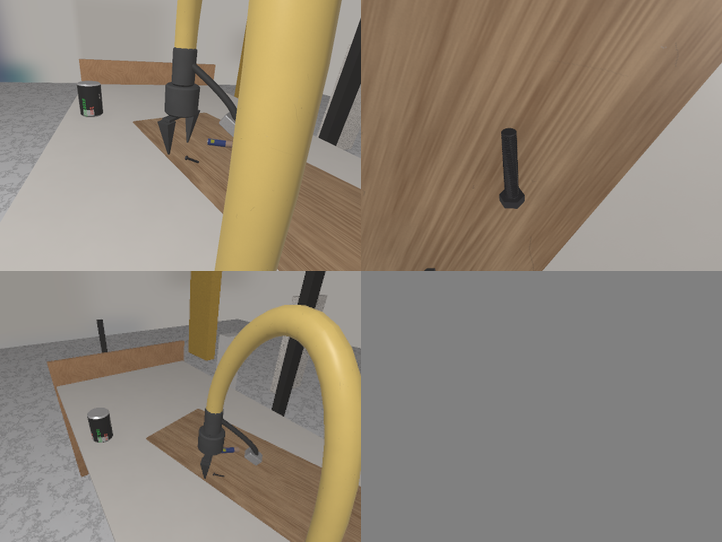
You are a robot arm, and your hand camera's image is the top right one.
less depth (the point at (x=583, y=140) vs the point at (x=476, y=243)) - The point at (x=583, y=140).
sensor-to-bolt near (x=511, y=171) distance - 12.3cm.
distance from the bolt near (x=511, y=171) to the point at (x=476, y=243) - 5.4cm.
